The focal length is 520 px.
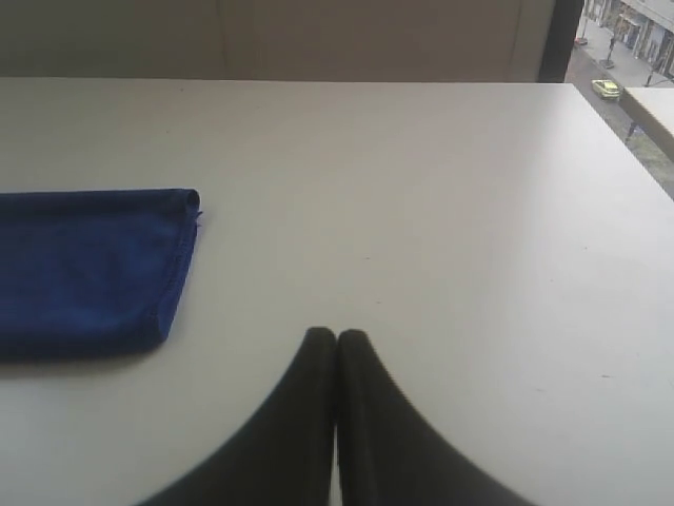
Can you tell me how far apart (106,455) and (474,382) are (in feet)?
0.663

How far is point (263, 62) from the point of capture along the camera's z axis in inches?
30.76

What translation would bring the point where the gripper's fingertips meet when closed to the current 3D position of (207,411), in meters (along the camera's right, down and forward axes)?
(-0.070, 0.069, 0.170)

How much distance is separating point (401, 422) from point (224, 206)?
40.4 centimetres

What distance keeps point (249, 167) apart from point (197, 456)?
31.4cm

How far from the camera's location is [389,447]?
7.2 centimetres

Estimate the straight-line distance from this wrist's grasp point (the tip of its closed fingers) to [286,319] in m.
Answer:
0.230

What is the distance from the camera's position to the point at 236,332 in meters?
0.339

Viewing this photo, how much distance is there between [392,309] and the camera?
352mm

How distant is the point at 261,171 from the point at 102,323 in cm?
23.1

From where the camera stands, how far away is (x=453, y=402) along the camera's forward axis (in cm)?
29.0

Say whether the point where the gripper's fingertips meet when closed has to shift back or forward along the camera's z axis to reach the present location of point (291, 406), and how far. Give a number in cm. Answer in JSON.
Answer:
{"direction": "back", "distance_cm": 3.8}

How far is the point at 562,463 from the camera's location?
0.851ft

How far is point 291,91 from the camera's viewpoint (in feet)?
2.299

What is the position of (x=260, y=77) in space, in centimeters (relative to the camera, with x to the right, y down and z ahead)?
(-11.5, -23.3, 79.7)

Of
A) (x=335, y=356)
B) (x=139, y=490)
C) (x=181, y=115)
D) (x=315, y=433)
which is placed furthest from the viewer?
(x=181, y=115)

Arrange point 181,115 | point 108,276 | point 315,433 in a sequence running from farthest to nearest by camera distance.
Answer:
point 181,115 > point 108,276 > point 315,433

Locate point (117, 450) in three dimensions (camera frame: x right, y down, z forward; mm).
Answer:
(-113, 115, 272)

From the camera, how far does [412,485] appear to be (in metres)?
0.062

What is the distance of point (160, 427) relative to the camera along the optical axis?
11.11 inches

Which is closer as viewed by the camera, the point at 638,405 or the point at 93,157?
the point at 638,405

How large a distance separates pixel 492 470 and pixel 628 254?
0.222 metres

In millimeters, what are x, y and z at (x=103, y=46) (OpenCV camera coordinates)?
(-341, -269, 770)

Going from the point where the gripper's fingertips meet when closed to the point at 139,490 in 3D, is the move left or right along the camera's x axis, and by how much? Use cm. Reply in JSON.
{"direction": "left", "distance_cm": 9.4}

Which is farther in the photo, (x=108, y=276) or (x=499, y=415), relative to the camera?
(x=108, y=276)

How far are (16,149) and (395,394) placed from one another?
2.006 feet

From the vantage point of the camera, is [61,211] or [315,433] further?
[61,211]
